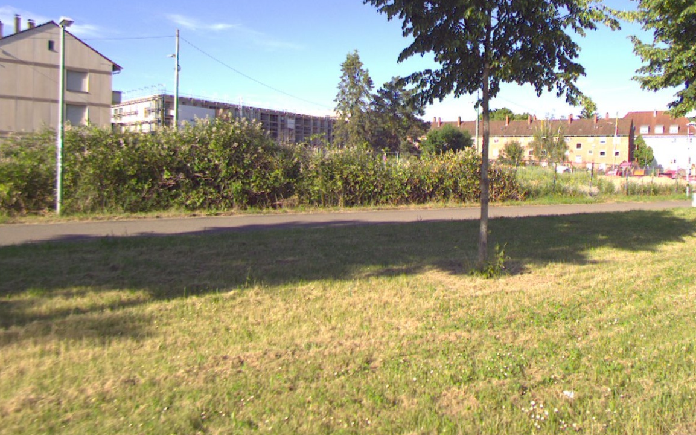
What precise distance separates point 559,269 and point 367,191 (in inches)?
466

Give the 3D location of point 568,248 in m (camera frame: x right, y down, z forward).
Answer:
(4.33, 0.58, 11.62)

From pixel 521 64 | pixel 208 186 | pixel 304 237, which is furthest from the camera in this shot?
pixel 208 186

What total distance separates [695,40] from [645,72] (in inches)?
80.3

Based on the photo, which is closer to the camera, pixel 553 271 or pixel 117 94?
pixel 553 271

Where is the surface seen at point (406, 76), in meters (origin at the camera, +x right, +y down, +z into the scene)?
(1.02, -2.33, 10.15)

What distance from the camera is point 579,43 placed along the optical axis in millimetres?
9219

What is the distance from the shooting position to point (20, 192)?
14.6 m

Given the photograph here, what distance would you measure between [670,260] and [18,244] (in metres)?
10.9

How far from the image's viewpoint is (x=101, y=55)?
5257 centimetres

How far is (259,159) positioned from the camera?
59.9ft

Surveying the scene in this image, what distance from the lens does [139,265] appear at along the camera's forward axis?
8617 mm

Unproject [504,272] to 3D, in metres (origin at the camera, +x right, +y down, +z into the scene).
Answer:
(2.37, 0.79, 8.99)

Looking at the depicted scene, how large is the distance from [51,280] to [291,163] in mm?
11932

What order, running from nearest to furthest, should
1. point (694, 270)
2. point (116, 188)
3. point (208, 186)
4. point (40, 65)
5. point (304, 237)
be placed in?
point (694, 270) → point (304, 237) → point (116, 188) → point (208, 186) → point (40, 65)

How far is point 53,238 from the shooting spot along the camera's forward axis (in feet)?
36.9

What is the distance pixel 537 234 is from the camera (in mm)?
13563

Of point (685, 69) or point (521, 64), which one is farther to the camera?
point (685, 69)

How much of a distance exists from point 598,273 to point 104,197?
11.8 metres

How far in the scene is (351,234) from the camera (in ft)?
40.1

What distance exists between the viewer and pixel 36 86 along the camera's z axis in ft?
163

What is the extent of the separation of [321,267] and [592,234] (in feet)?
26.7

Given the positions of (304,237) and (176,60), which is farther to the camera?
(176,60)
